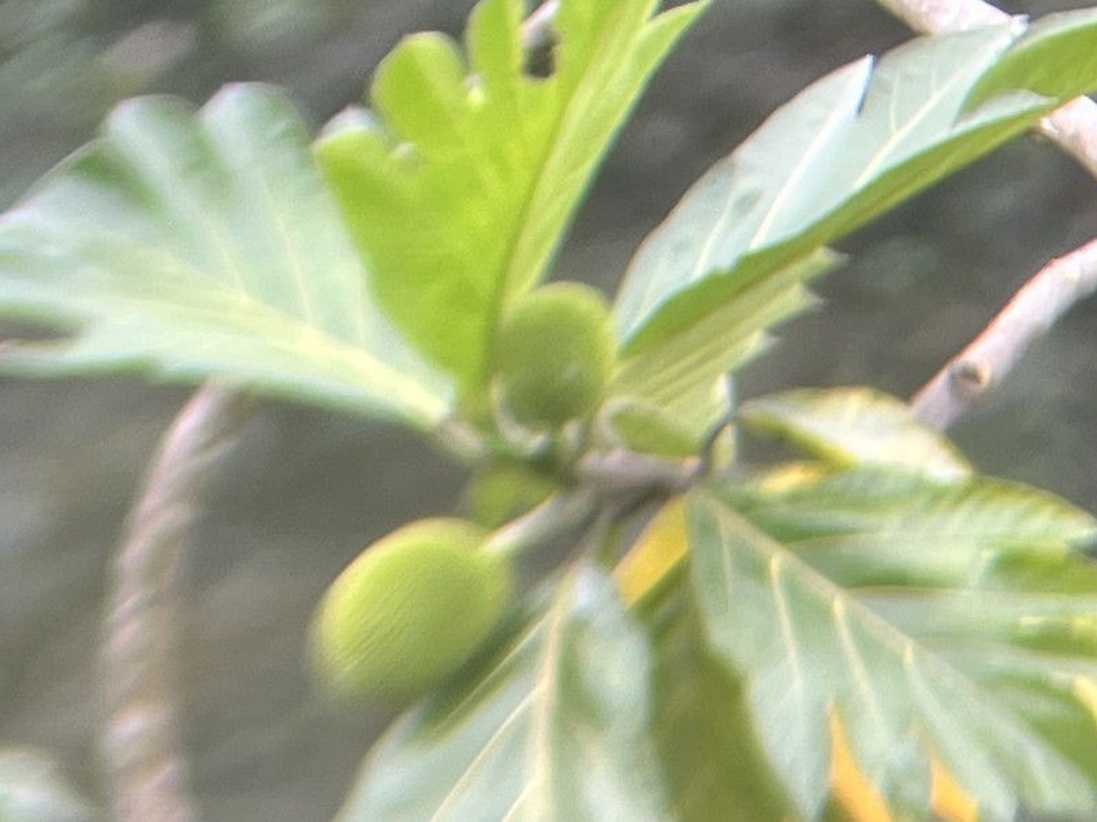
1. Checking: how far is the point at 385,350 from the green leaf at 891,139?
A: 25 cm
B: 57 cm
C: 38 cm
C
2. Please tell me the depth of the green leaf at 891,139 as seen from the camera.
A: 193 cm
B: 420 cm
A
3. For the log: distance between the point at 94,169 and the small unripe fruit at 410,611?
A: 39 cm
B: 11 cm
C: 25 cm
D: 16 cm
A
